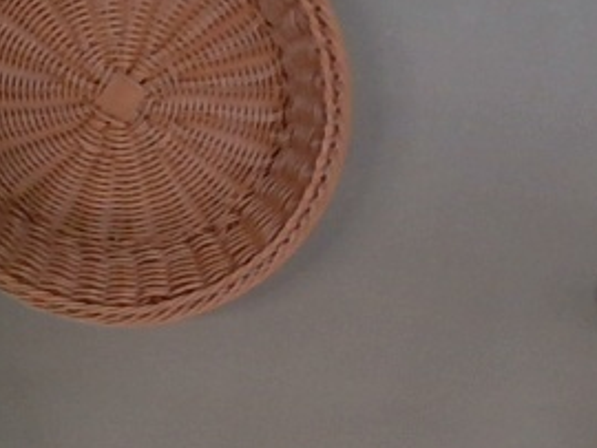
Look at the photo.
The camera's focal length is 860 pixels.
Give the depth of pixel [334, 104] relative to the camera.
Around 53.0 centimeters
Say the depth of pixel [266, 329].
Around 63.5 centimeters
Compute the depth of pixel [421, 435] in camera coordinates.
Around 67.1 centimeters
